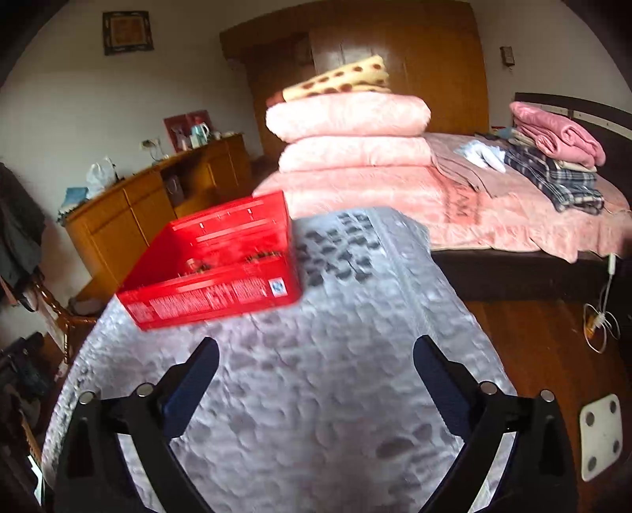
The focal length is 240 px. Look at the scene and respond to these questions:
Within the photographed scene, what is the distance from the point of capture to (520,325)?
0.694 m

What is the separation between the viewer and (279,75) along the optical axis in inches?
117.64

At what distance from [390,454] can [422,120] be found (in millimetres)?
974

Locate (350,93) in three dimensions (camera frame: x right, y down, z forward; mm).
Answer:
(136, -695, 771)

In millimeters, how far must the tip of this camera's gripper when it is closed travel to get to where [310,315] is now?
137

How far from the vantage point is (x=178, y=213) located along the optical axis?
1.769m

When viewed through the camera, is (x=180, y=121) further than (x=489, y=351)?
Yes

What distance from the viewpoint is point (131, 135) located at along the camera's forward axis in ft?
5.000

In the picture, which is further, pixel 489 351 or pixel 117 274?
pixel 117 274

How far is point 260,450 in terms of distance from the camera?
150 millimetres

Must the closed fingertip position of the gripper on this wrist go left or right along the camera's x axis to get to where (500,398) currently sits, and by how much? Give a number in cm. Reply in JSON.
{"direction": "right", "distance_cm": 6.2}

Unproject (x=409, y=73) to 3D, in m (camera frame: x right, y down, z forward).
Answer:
(1.223, -2.570, 2.253)

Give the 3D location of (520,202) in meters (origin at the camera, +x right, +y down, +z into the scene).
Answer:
(0.697, -0.228, 0.589)

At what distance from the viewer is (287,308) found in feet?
0.914

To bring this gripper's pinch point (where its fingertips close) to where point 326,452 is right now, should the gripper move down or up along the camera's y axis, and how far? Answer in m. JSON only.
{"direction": "down", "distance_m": 0.101}

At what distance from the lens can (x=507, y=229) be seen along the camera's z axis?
0.641 metres

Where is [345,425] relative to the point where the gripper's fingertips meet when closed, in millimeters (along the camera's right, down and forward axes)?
(22, 86, 31)

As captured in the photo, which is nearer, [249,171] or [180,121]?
[180,121]

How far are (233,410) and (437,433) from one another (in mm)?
172

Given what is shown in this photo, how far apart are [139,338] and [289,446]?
263 mm

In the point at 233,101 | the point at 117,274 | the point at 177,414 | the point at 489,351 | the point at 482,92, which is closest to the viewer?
the point at 177,414

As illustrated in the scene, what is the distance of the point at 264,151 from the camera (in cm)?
390.1

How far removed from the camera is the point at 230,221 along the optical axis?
0.445 meters

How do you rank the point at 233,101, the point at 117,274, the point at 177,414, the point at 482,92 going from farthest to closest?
1. the point at 233,101
2. the point at 482,92
3. the point at 117,274
4. the point at 177,414

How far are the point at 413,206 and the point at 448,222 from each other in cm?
13.5

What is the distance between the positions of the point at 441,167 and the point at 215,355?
3.092 feet

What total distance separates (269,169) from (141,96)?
7.149ft
